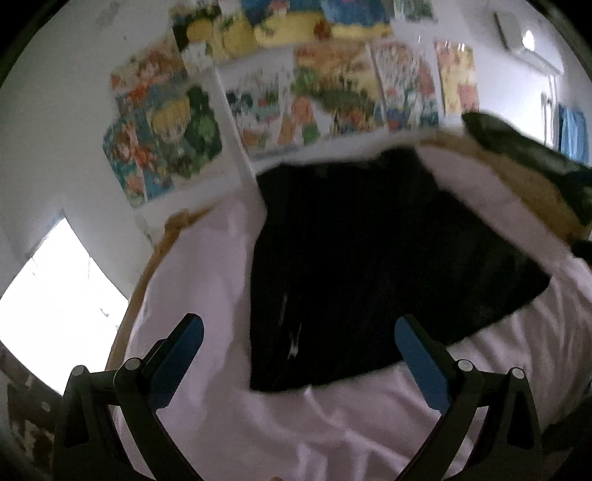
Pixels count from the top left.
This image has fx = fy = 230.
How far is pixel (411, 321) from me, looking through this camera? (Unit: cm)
9.4 cm
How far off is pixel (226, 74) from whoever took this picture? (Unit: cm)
54.6 cm
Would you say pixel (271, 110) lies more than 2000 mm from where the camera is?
nope
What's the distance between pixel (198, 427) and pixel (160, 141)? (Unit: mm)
822 mm
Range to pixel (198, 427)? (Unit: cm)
18.7 cm
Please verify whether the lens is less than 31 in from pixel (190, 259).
yep
